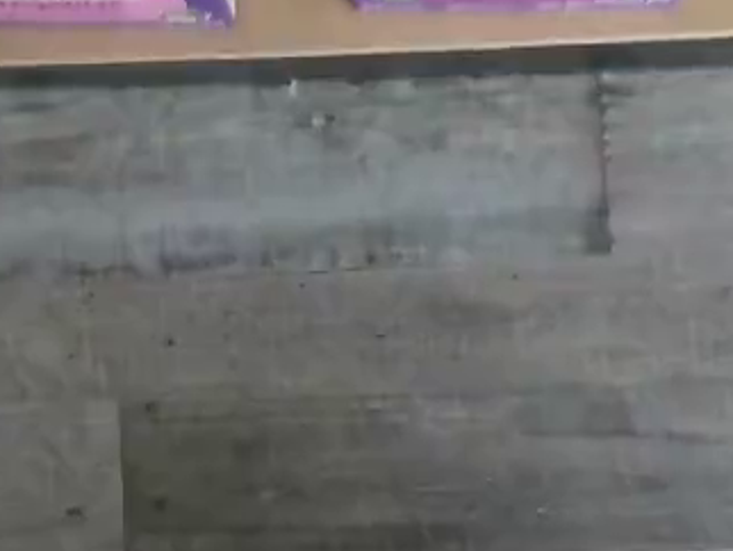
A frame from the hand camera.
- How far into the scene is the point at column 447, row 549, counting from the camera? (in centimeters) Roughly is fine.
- About 64 cm
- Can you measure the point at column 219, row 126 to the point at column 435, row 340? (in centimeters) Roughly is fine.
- About 15 cm
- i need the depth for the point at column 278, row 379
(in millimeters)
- About 659 mm
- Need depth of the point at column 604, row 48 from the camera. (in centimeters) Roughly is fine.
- About 66 cm
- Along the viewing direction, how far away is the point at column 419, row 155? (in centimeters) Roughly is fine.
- About 67 cm
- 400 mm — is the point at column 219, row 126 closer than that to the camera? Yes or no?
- No
